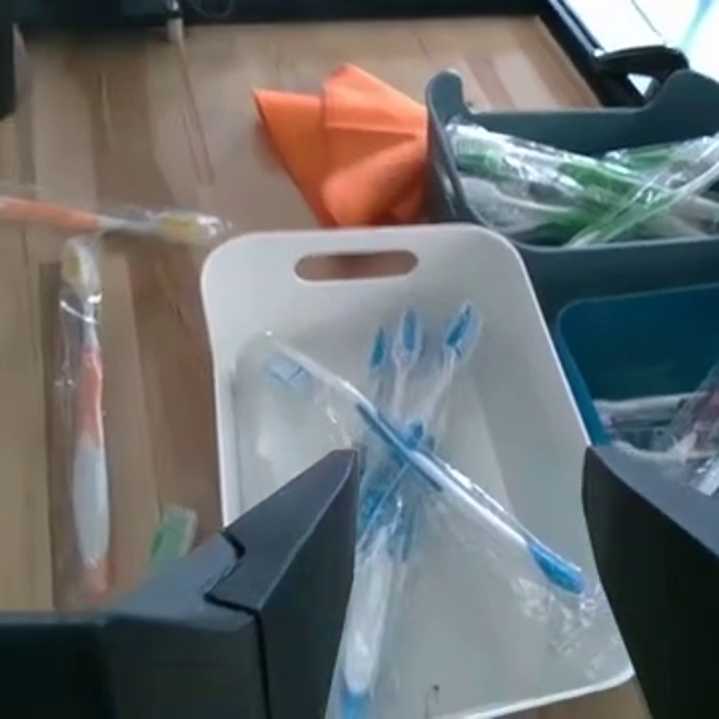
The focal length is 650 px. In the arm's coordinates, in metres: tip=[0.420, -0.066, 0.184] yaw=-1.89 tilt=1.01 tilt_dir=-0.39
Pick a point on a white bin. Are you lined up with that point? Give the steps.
White bin: at (548, 364)
Where the gripper would land, going straight down: (396, 678)
Offset right in the image ~ 0.055 m
Offset up in the image ~ 0.105 m
Image right, in the arm's axes = (cos(yaw), sin(yaw)) = (cos(-1.89), sin(-1.89)) = (-0.314, -0.949)
Image up, in the arm's axes = (-sin(yaw), cos(yaw)) = (0.949, -0.314)
Move = offset right * image right + offset up * image up = 0.055 * (-0.314, -0.949) + 0.105 * (0.949, -0.314) = (0.082, -0.085) m
New position = tip + move = (0.420, -0.066) + (0.082, -0.085) = (0.502, -0.151) m
Length of the move = sqrt(0.082**2 + (-0.085)**2) = 0.118 m
Lined up (within 0.02 m)? 0.118 >= 0.02, so no
